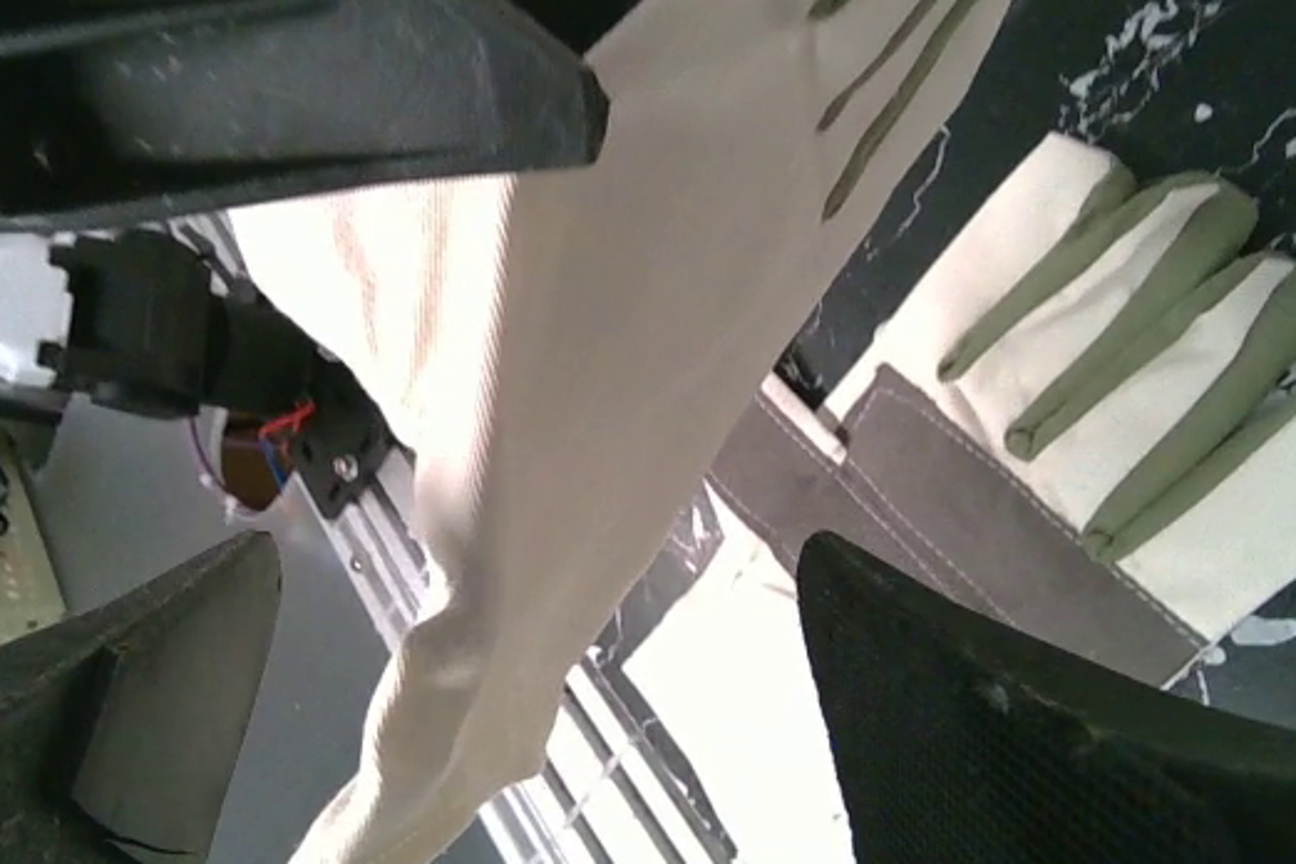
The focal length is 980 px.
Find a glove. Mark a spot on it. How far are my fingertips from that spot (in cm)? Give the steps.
Where the fingertips would meet: at (539, 551), depth ≈ 14.9 cm
Glove: at (1096, 336), depth ≈ 29.2 cm
Ahead = object depth − fingertip depth = 29.2 − 14.9 = 14.3 cm
Right of the fingertips ≈ 16.6 cm
Down from the fingertips ≈ -4.6 cm
Distance = √(ahead² + right² + down²) = √(14.3² + 16.6² + (-4.6)²) = 22.4 cm
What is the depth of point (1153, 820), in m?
0.06
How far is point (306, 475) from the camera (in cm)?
55.3
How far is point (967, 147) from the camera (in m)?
0.33
